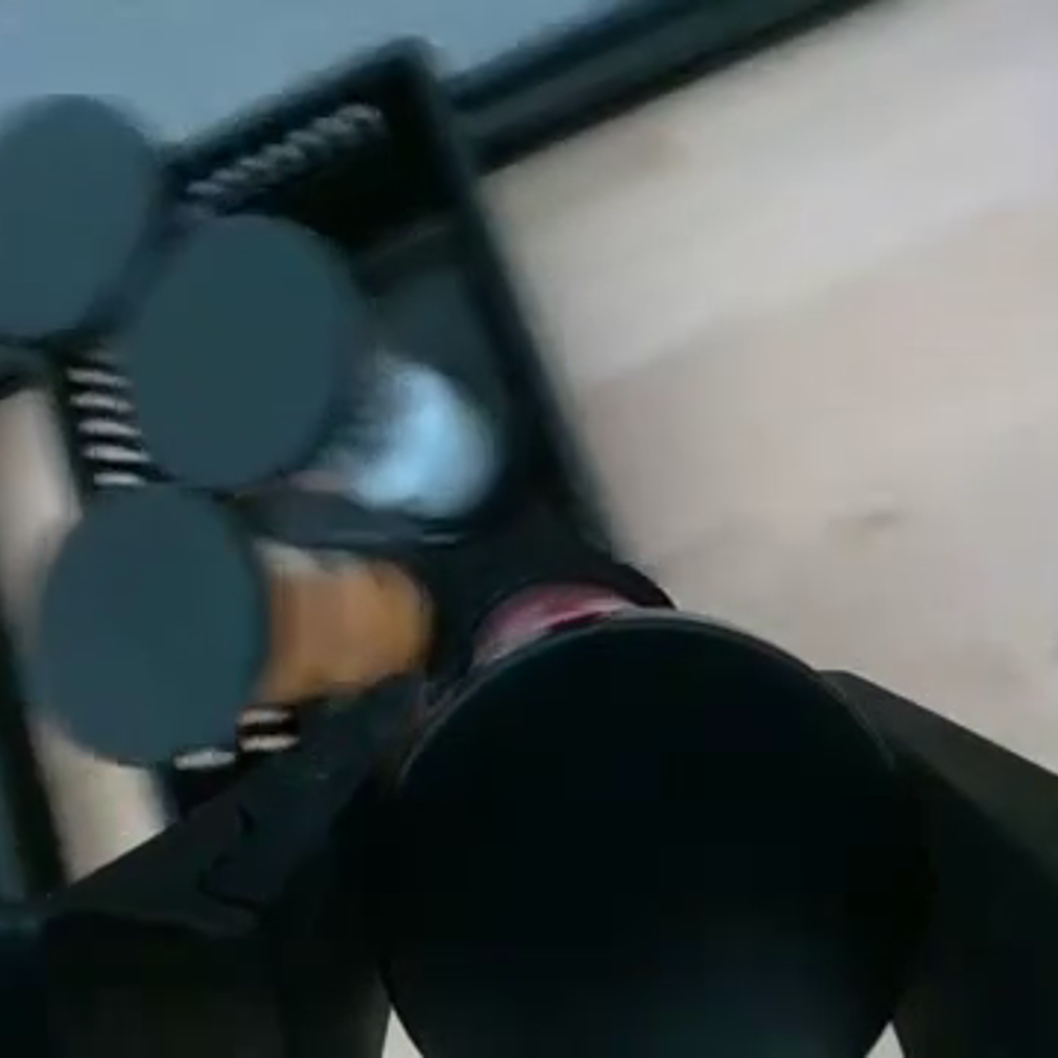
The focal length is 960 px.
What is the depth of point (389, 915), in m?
0.08
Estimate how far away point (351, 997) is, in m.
0.08
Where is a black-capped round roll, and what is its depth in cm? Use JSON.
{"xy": [154, 592], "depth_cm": 15.6}
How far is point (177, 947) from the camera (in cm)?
4.7
